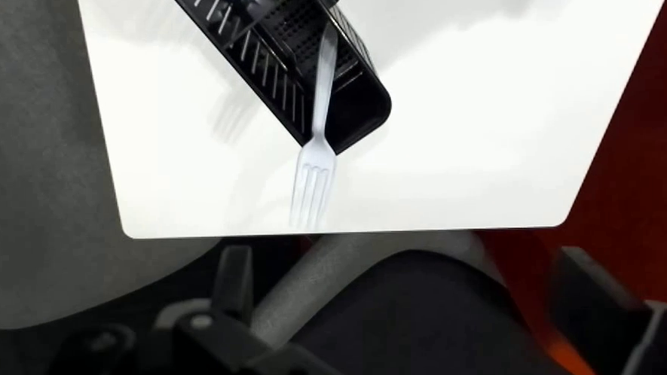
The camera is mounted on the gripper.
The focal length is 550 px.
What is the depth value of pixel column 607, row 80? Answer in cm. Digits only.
46.5
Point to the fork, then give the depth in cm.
column 317, row 148, 33.9 centimetres
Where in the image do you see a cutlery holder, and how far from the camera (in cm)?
column 362, row 110, 35.9 centimetres
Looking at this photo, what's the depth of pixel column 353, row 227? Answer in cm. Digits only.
51.3
